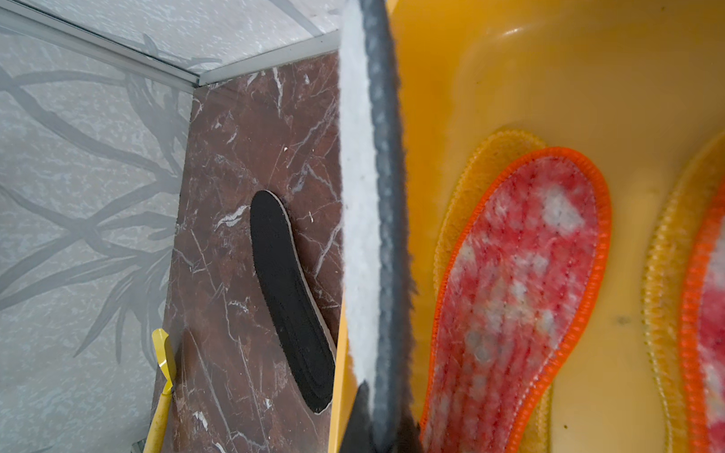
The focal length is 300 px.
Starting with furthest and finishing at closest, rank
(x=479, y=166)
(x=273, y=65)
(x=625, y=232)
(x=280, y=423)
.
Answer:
1. (x=273, y=65)
2. (x=280, y=423)
3. (x=479, y=166)
4. (x=625, y=232)

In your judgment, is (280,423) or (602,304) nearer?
(602,304)

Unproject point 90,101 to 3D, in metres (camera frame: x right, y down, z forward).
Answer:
(-0.461, -0.199, 0.535)

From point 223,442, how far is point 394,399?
45.9 centimetres

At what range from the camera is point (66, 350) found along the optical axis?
0.577 metres

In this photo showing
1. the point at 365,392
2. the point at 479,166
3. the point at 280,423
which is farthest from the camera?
the point at 280,423

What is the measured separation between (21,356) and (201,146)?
1.470 feet

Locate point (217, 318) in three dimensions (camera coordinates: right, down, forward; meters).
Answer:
(-0.206, 0.121, 0.444)

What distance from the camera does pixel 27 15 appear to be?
45.6 centimetres

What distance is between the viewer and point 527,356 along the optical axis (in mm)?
147

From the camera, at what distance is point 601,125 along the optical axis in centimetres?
14.5

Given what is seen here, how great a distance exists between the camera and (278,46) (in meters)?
0.407

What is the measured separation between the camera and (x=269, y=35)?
0.387 m

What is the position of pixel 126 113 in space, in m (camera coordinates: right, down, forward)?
(-0.427, -0.193, 0.570)

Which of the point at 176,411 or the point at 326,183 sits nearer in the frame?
the point at 326,183

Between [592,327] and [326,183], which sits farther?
[326,183]

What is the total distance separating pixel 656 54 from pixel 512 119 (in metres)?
0.065

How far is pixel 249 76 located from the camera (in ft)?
1.387

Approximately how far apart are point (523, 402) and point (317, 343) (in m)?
0.182

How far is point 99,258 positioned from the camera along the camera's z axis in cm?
58.4

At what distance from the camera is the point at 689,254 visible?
0.115 metres

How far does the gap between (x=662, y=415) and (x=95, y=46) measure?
0.764m

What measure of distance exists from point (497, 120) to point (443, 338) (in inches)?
5.02
